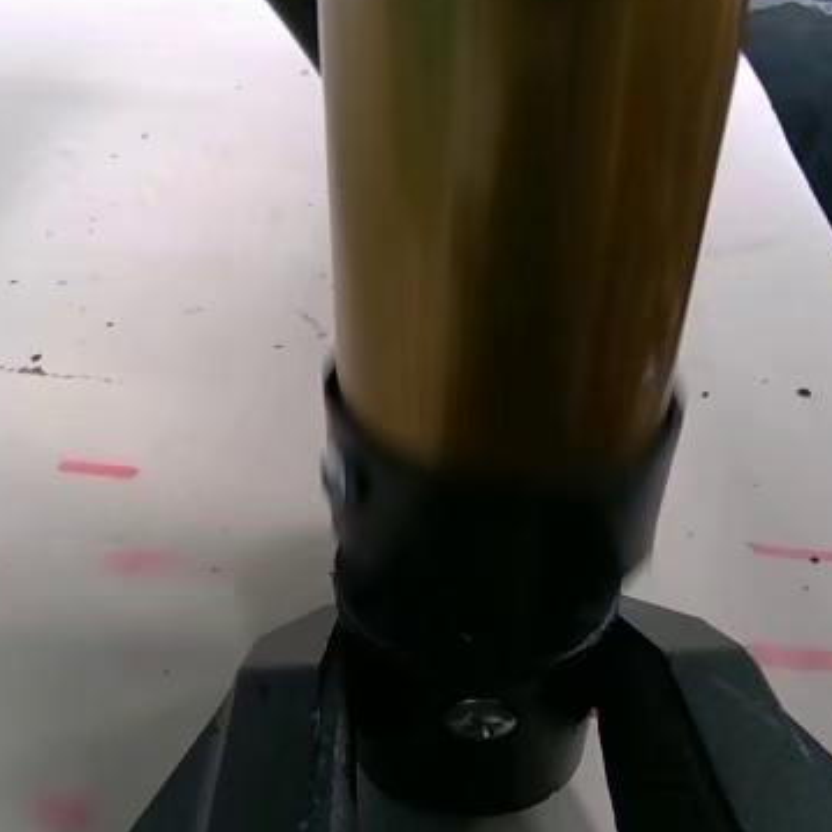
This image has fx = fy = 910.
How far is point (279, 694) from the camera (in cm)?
7.2
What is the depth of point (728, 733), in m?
0.067
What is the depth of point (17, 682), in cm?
9.8
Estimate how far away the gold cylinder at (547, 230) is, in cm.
6.2
